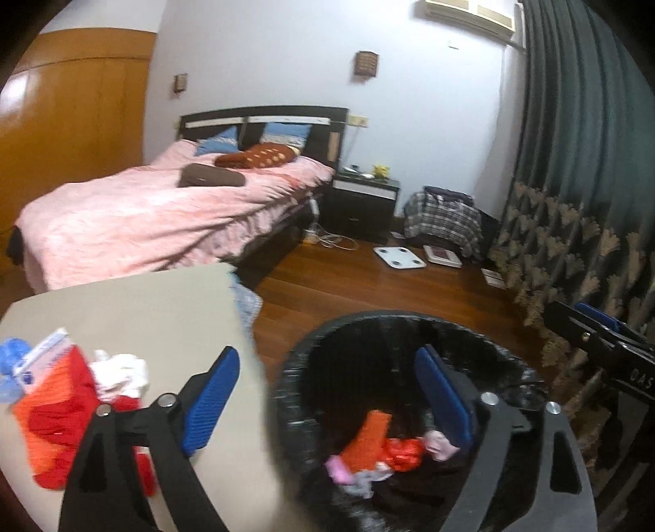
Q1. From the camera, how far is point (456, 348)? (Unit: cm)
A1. 34.6 cm

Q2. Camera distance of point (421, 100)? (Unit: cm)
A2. 156.8 cm

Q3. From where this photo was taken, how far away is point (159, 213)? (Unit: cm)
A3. 63.6 cm

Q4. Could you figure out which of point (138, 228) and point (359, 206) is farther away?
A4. Point (359, 206)

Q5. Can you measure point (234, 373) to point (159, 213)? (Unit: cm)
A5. 75.8 cm

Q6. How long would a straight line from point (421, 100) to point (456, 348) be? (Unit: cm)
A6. 206.7 cm

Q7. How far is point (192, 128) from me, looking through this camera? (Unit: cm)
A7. 208.8 cm

